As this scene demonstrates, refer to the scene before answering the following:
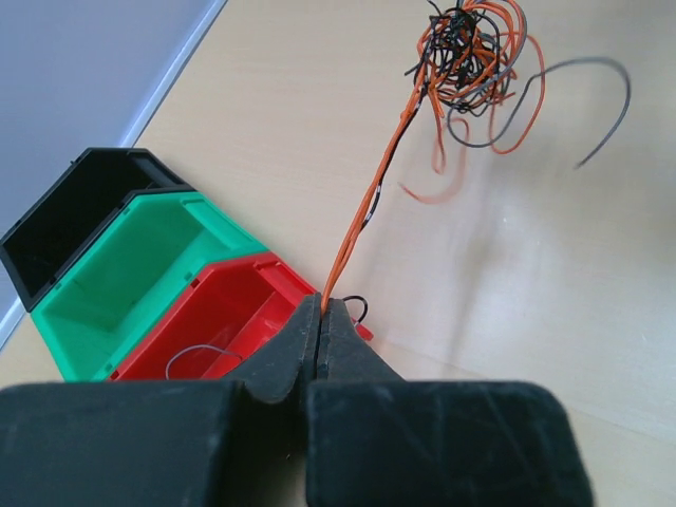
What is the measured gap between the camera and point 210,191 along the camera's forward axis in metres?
0.46

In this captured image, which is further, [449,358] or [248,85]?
[248,85]

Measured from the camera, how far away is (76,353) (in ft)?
1.10

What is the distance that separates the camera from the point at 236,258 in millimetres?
331

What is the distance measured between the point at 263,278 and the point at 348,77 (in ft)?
0.83

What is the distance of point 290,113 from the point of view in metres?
0.46

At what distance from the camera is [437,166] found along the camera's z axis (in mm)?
370

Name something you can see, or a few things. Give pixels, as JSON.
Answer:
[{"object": "straight orange strand", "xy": [363, 211]}]

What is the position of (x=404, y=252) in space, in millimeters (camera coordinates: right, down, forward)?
(53, -5, 347)

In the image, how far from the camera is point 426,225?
351 millimetres

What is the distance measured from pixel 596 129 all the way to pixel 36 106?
0.58 meters

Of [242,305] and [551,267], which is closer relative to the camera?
[551,267]

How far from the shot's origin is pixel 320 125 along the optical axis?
44.1cm

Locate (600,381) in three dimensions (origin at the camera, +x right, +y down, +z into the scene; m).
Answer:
(0.167, 0.079, 0.263)

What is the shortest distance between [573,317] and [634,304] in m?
0.04

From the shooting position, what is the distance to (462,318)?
1.014 ft

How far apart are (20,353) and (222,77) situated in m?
0.41
